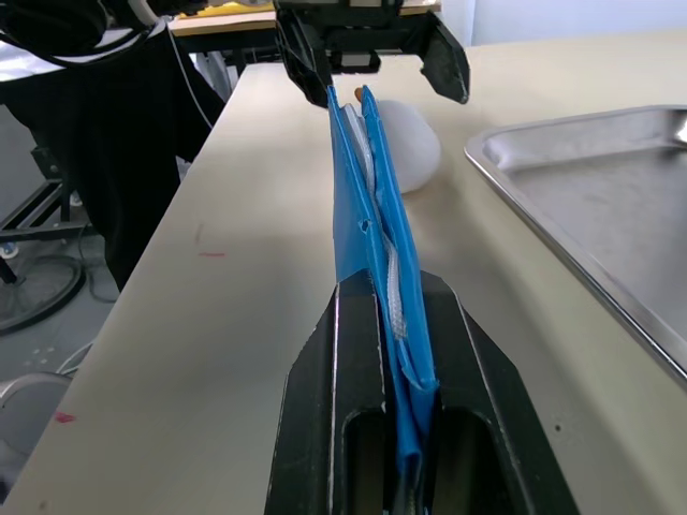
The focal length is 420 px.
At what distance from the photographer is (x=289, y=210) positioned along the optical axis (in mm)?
295

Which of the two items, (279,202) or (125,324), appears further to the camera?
(279,202)

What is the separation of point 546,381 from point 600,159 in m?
0.230

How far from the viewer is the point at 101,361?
7.64 inches

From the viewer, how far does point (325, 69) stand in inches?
9.00

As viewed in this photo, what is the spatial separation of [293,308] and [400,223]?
13.4cm

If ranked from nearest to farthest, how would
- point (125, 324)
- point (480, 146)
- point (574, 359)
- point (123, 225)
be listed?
point (574, 359) < point (125, 324) < point (480, 146) < point (123, 225)

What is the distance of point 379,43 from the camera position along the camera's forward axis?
0.840 feet

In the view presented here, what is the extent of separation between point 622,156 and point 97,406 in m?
0.378

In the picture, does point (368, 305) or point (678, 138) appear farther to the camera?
point (678, 138)

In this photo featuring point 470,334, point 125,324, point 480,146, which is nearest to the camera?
point 470,334

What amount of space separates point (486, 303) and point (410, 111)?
5.92 inches

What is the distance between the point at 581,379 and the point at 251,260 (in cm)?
17.7

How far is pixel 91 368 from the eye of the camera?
0.191m

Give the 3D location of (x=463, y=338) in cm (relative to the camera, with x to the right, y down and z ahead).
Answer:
(2.0, 1.4, 6.7)

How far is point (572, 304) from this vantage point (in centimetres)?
19.7

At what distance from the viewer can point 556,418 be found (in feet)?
0.487

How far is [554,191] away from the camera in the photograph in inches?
11.02

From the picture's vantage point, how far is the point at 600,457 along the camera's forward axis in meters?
0.137

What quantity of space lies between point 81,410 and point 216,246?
0.393ft

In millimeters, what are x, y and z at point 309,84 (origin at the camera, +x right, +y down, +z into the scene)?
(-18, -98, 247)

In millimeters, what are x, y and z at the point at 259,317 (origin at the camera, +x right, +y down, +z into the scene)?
(-40, 33, 208)
